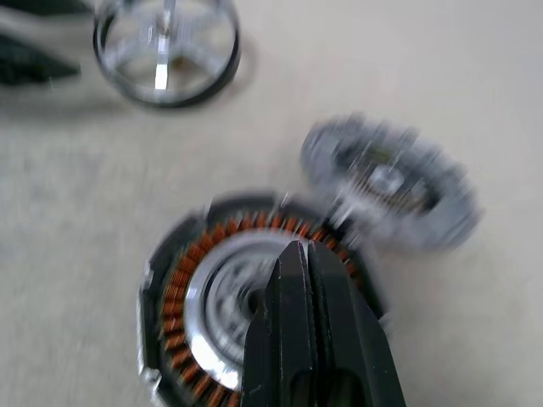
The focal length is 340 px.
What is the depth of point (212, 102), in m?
0.206
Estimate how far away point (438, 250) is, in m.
0.170
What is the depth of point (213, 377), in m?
0.111
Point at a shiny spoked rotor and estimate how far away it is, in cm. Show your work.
Pixel: (168, 52)
Opposite edges: (95, 53), (239, 53)
Span in pixels = 239 - 95 = 144 px
Actual span ≈ 8.3 cm
Distance = focal length * actual span / span in pixels = 340 * 8.3 / 144 = 19.6 cm
